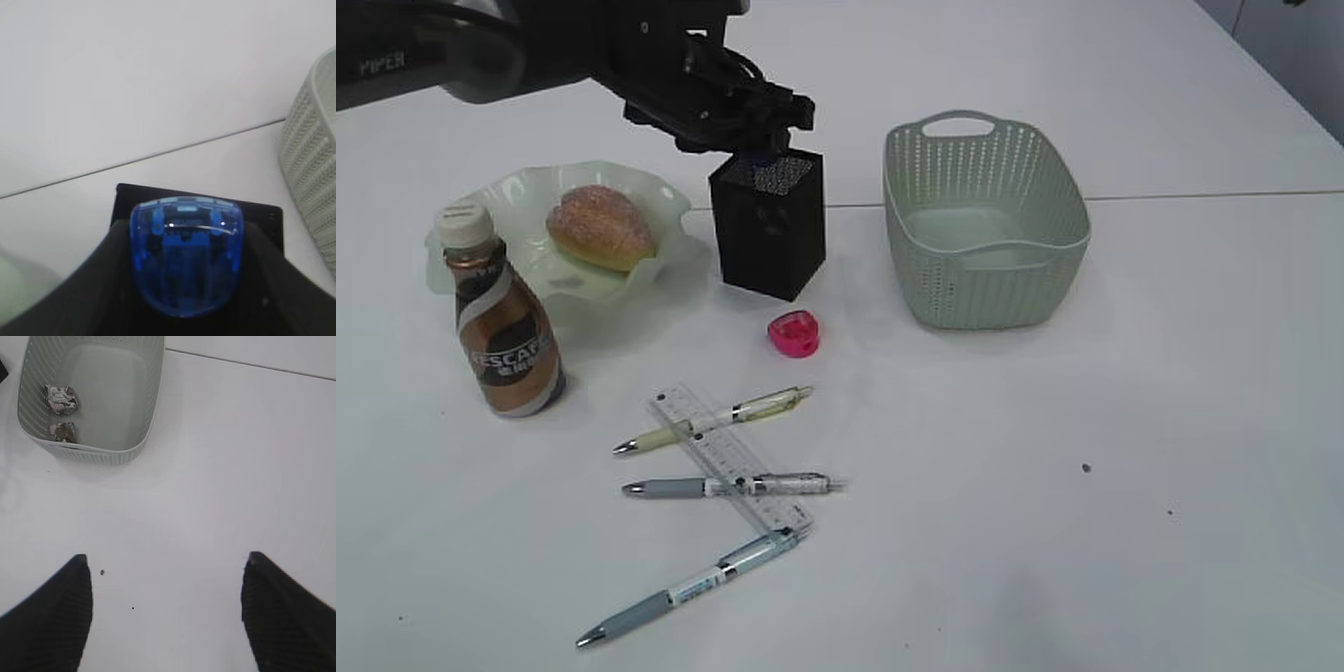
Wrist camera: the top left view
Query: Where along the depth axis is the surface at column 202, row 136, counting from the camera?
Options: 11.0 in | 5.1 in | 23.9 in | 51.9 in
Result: 11.0 in
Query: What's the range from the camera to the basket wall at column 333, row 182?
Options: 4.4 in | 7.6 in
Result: 7.6 in
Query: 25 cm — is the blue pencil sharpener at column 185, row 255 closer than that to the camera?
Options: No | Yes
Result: Yes
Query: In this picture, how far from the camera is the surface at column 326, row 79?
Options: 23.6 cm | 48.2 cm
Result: 23.6 cm
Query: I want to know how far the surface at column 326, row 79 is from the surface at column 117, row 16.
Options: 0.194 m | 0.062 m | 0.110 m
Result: 0.194 m
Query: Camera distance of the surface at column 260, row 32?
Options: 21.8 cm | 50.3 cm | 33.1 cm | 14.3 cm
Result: 33.1 cm
